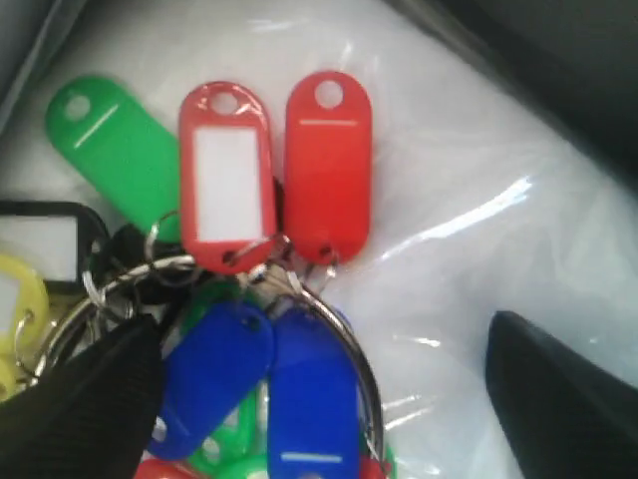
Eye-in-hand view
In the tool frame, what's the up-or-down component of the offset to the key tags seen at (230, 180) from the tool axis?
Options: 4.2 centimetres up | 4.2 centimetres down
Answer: 4.2 centimetres up
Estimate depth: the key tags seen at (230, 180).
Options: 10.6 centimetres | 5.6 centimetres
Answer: 10.6 centimetres
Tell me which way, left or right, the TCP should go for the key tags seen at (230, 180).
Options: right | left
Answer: left
